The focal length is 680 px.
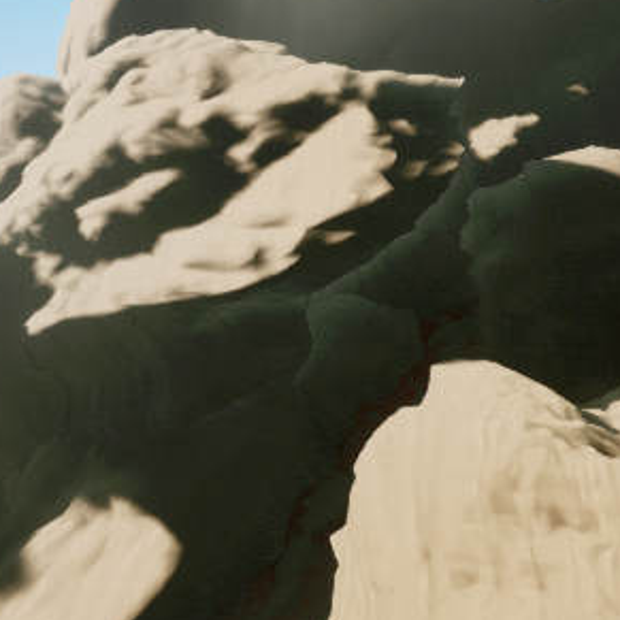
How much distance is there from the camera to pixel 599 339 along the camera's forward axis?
31054 millimetres

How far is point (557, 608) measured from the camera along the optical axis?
13540 millimetres

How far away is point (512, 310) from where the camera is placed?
34.5 meters

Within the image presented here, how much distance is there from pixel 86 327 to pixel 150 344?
3.04 metres

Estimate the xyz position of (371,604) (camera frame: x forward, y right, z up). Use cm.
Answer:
(1680, 141, -627)

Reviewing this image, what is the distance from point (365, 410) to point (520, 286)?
495 inches

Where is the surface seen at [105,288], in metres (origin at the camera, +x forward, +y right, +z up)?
(30.84, -9.03, 1.21)

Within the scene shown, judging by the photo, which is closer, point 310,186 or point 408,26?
point 310,186

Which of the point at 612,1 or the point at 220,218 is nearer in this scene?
the point at 220,218

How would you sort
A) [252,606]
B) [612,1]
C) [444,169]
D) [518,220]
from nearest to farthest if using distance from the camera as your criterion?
1. [444,169]
2. [252,606]
3. [518,220]
4. [612,1]

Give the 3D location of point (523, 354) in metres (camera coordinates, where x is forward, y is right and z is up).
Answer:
(33.26, 10.16, -1.82)

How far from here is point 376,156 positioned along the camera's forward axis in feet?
85.7

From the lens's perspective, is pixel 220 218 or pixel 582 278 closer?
pixel 220 218

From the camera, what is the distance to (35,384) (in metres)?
35.5

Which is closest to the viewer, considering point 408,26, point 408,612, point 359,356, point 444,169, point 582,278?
point 408,612

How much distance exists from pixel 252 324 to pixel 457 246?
2485 cm

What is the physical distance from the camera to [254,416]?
1388 inches

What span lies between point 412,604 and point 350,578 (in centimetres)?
506

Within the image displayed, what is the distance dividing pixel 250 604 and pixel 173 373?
383 inches

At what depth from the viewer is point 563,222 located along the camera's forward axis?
109ft

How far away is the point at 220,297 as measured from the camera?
27.2 meters

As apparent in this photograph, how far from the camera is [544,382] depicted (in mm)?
31925

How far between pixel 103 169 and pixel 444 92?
16683mm
